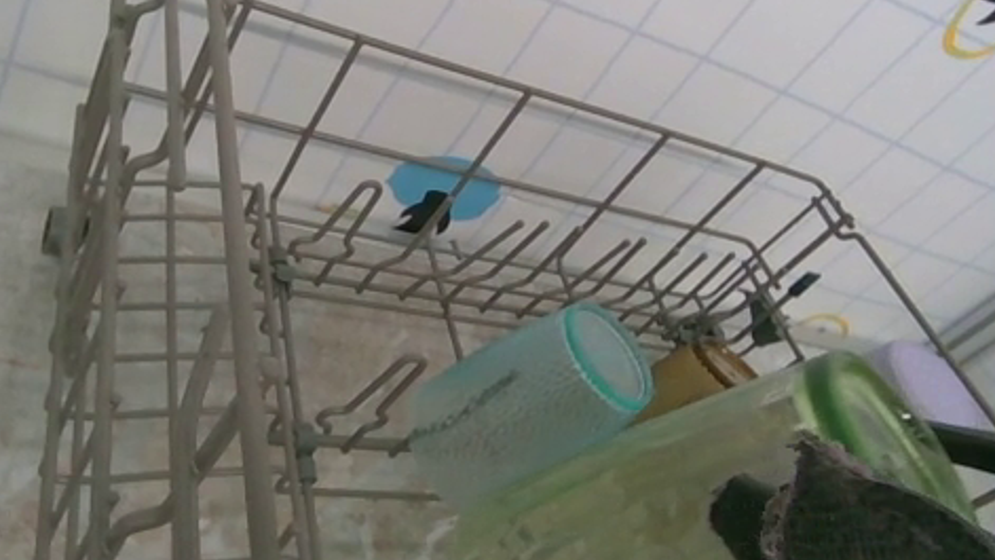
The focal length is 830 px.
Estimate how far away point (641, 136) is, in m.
0.61
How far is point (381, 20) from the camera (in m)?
0.50
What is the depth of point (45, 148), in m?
0.51
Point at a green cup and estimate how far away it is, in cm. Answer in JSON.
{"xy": [655, 546], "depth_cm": 23.5}
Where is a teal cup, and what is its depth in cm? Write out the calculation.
Position in the image: (529, 398)
Edges: (414, 455), (639, 347)
Apparent size = √((639 − 414)² + (455 − 347)²) = 250 px
Actual size ≈ 11.6 cm
Distance = focal length × actual size / apparent size = 830 × 11.6 / 250 = 38.5 cm
